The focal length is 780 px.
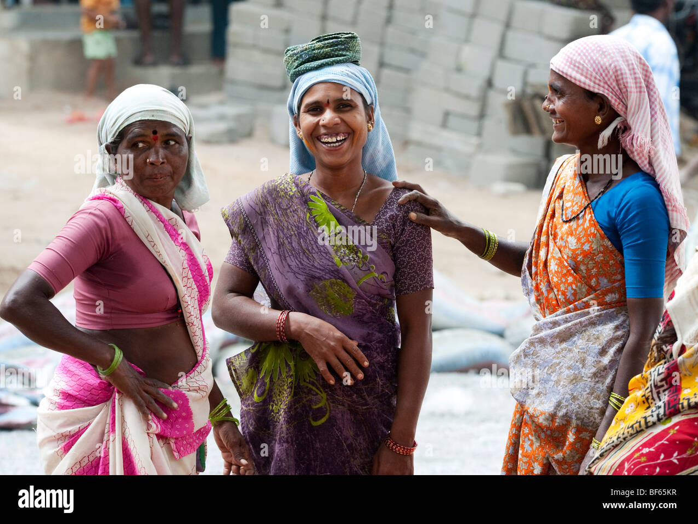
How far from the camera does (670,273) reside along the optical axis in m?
2.23

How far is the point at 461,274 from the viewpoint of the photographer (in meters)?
7.19

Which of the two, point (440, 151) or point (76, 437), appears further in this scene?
point (440, 151)

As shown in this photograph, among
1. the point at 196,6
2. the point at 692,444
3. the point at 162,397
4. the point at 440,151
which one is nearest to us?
the point at 692,444

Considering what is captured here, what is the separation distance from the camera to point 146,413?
6.89 ft

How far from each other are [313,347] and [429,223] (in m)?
0.49

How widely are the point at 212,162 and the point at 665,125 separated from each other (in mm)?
8157

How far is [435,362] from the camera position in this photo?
481 centimetres

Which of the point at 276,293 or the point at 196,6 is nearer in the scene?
the point at 276,293

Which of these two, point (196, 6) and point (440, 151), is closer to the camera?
point (440, 151)

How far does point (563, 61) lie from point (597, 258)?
1.84 ft

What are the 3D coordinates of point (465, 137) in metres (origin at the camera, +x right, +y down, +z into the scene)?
(1.53, -1.64, 10.29)

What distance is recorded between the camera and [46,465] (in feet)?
7.04

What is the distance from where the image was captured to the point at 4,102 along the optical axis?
36.8ft

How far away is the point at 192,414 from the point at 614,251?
126cm

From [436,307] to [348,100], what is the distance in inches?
119

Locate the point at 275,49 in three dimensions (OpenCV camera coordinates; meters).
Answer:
(-1.09, -3.14, 11.51)

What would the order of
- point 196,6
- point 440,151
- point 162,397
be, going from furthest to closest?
point 196,6 → point 440,151 → point 162,397

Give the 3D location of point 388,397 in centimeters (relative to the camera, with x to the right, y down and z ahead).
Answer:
(12, 40, 229)

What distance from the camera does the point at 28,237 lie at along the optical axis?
707 cm

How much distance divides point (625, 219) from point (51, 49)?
37.2ft

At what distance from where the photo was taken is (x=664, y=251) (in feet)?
6.82

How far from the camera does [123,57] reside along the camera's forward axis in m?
12.3
